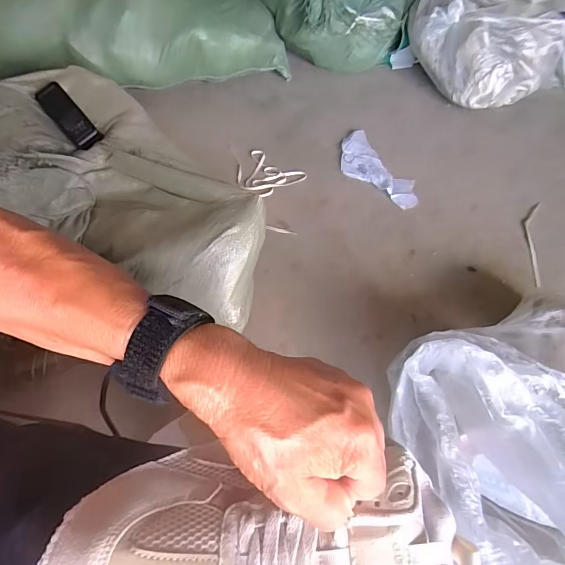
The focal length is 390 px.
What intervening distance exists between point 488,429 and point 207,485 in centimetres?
41.6

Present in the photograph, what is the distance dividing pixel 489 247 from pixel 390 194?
25.7 centimetres

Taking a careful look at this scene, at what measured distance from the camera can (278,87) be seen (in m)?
1.257

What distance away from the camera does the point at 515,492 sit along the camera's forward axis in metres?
0.588

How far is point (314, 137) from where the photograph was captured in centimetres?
109.5

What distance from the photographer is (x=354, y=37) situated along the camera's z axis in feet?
3.840

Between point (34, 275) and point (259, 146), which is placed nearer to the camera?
point (34, 275)

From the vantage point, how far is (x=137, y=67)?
1.153m

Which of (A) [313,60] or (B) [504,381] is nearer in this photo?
(B) [504,381]

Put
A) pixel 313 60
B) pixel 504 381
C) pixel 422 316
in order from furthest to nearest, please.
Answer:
1. pixel 313 60
2. pixel 422 316
3. pixel 504 381

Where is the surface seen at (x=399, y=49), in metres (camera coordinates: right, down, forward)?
(0.383, -0.761, 1.267)

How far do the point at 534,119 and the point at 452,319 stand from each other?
2.363 ft

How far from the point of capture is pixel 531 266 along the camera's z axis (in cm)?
83.1

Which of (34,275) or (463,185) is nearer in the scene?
(34,275)

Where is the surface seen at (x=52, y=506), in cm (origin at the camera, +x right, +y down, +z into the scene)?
(-12.9, 12.6, 21.7)

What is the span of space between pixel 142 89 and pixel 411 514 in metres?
1.277

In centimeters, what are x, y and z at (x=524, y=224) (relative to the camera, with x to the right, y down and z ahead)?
(56.3, -13.5, 90.5)

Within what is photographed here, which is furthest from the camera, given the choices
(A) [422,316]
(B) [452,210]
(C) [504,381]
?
(B) [452,210]

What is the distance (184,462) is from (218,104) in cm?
113.3

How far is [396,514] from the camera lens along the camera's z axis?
0.728 ft

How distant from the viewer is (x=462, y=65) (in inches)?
42.48

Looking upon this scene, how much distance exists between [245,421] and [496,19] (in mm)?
1297

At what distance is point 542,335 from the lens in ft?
2.041
